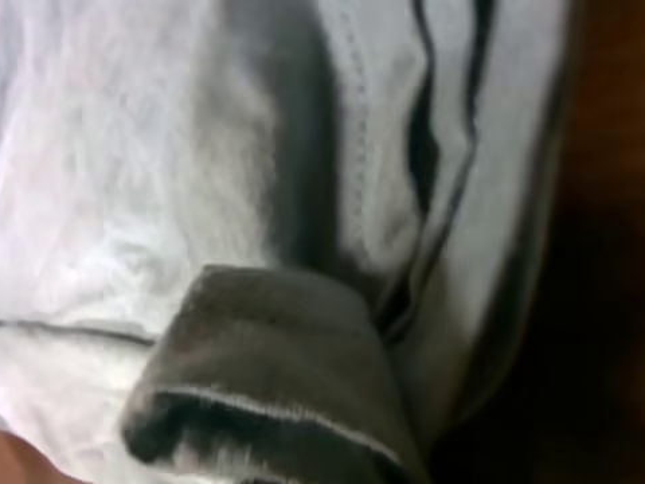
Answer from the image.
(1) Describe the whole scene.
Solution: A blurry close-up shows pale grey cloth with folds, seams and a turned-up flap near the bottom. A dark brown surface is visible along the right side, and a small skin-toned patch appears in the lower left corner.
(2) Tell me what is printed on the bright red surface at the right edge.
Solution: That surface is dark brown, with no visible print.
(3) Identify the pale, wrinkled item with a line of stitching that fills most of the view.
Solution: It is a piece of light grey fabric, possibly a garment.
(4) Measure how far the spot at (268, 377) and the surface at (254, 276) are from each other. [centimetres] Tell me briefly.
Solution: 2.4cm or so.
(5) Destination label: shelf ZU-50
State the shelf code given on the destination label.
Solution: The destination label gives shelf ZU-50.
